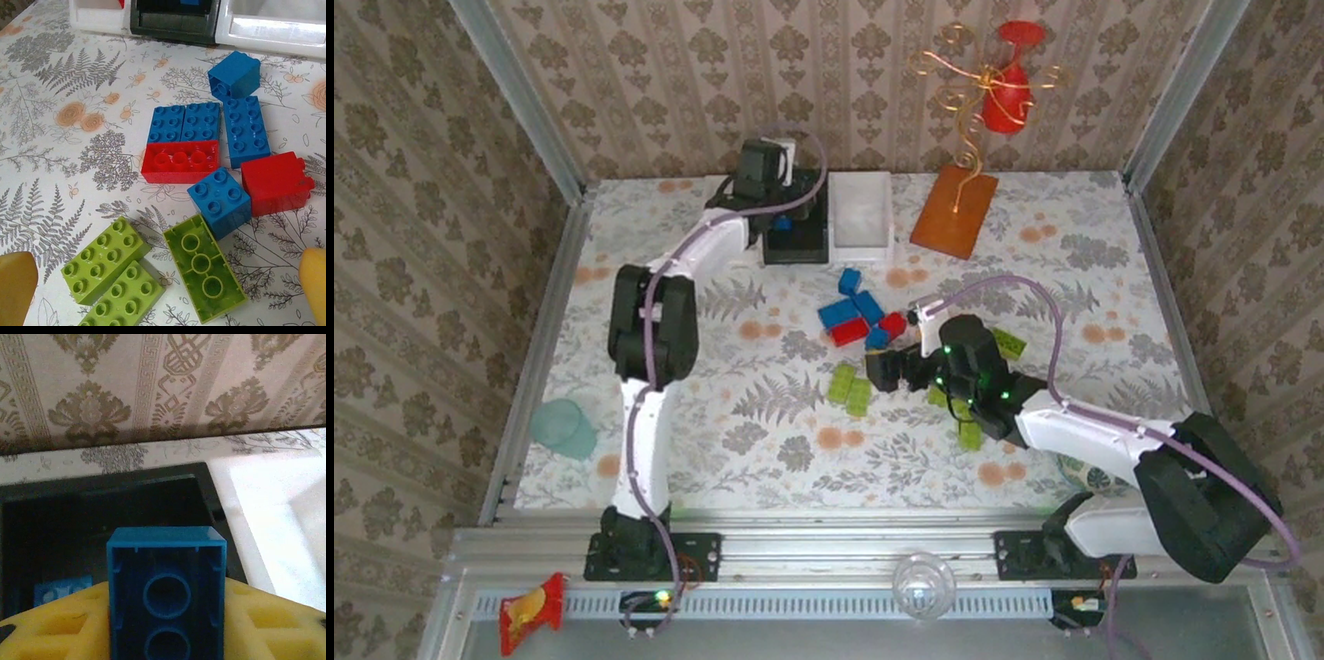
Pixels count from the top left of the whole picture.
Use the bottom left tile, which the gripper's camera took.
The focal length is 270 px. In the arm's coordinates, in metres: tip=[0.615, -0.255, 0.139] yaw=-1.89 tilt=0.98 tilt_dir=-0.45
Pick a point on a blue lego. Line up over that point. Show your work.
Blue lego: at (166, 587)
Going straight down, the gripper lands at: (166, 593)
Offset right in the image ≈ -0.002 m
Offset up in the image ≈ 0.000 m
Image right, in the arm's axes = (cos(yaw), sin(yaw)) = (cos(-1.89), sin(-1.89)) = (-0.314, -0.949)
Image up, in the arm's axes = (-sin(yaw), cos(yaw)) = (0.949, -0.314)
Move = offset right × image right + offset up × image up = -0.002 × (-0.314, -0.949) + 0.000 × (0.949, -0.314) = (0.001, 0.002) m
New position = tip + move = (0.615, -0.255) + (0.001, 0.002) = (0.616, -0.253) m
Distance to move = √(0.001² + 0.002²) = 0.002 m
Already lined up (within 0.02 m)? 0.002 < 0.02, so yes
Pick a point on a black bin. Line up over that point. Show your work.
Black bin: at (21, 529)
Going straight down, the gripper lands at: (166, 593)
Offset right in the image ≈ -0.069 m
Offset up in the image ≈ 0.039 m
Image right, in the arm's axes = (cos(yaw), sin(yaw)) = (cos(-1.89), sin(-1.89)) = (-0.314, -0.949)
Image up, in the arm's axes = (-sin(yaw), cos(yaw)) = (0.949, -0.314)
Move = offset right × image right + offset up × image up = -0.069 × (-0.314, -0.949) + 0.039 × (0.949, -0.314) = (0.059, 0.053) m
New position = tip + move = (0.615, -0.255) + (0.059, 0.053) = (0.674, -0.202) m
Distance to move = √(0.059² + 0.053²) = 0.079 m
Already lined up (within 0.02 m)? 0.079 ≥ 0.02, so no
